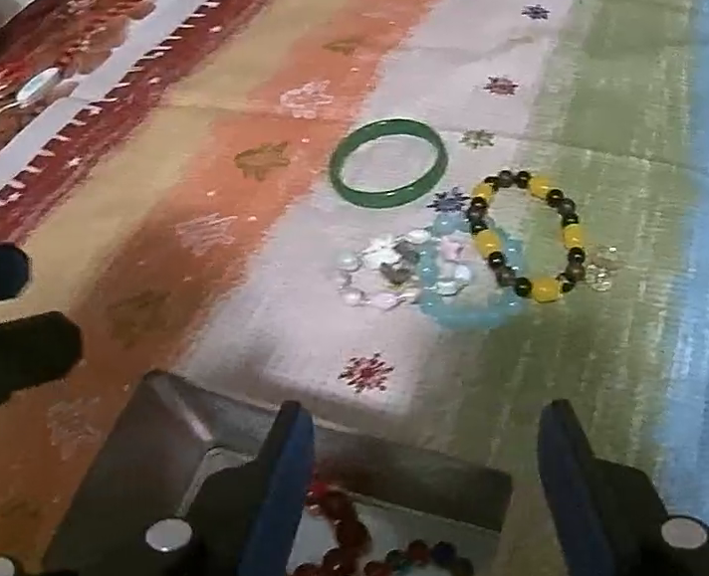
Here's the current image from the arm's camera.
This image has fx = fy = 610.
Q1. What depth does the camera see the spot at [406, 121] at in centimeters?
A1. 39.2 centimetres

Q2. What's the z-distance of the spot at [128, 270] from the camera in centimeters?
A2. 35.0 centimetres

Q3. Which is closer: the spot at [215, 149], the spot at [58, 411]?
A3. The spot at [58, 411]

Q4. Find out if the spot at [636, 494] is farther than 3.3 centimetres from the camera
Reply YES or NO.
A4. YES

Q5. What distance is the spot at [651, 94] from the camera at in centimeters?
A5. 36.8 centimetres

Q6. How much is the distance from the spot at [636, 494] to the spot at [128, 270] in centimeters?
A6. 32.4 centimetres

